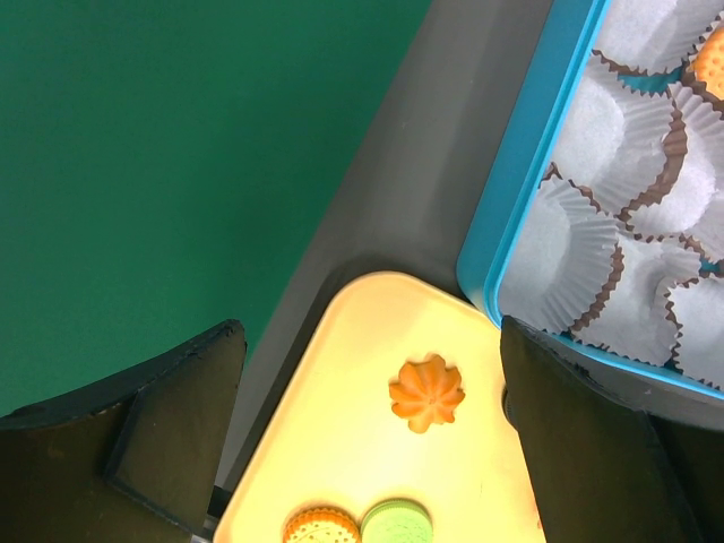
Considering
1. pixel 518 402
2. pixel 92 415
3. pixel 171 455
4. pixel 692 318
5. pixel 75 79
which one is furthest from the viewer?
pixel 692 318

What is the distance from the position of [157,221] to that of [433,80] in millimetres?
153

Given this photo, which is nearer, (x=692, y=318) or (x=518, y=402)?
(x=518, y=402)

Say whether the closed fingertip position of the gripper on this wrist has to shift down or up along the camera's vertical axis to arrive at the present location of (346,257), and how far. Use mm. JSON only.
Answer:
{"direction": "up", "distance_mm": 27}

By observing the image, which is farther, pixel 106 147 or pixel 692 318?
pixel 692 318

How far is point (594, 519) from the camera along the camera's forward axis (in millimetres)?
86

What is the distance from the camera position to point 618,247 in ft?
0.711

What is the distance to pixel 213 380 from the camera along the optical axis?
0.121 m

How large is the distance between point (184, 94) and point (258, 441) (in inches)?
7.54

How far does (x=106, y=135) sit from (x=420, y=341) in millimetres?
187

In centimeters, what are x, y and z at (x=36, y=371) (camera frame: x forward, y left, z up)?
(22.2, 16.8, -5.0)

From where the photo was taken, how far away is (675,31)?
0.211m

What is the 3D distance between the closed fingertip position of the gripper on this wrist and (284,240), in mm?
89

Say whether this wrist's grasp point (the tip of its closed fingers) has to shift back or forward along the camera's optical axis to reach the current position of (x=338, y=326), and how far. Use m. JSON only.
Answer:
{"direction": "forward", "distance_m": 0.094}

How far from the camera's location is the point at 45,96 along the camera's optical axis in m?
0.197

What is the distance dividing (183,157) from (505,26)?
17.0cm

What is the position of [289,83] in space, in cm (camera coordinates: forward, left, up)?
(20.4, 3.6, 8.7)

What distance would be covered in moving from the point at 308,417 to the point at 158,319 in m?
0.099

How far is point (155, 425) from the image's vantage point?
89 millimetres

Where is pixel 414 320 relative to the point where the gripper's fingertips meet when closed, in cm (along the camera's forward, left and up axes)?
(9.7, -2.5, -0.8)

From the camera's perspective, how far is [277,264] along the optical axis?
0.222 meters

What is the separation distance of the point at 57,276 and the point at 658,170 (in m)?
0.296

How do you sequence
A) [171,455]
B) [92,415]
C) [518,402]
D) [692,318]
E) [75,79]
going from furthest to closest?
[692,318], [75,79], [518,402], [171,455], [92,415]

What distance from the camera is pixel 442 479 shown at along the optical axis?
0.269 m

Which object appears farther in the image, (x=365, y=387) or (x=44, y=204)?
(x=365, y=387)

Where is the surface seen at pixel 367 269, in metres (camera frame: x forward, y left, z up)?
(0.241, 0.000, 0.001)

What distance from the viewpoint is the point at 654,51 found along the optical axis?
0.214 meters
